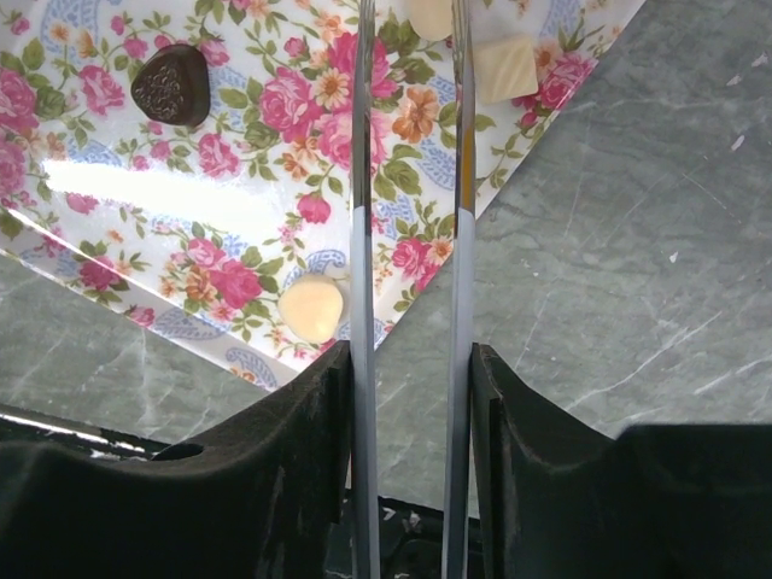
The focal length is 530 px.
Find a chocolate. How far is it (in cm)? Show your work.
Pixel: (171, 81)
Edges: (170, 45), (170, 123)
Apparent size = 123 − 45 = 78 px
Physical size ≈ 3.2 cm
Depth = focal length × physical size ÷ apparent size = 530 × 3.2 ÷ 78 = 21.7 cm
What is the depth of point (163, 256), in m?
0.258
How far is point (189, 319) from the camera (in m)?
0.270
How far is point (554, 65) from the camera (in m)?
0.244
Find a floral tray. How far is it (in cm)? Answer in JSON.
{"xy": [171, 217], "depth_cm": 25.1}
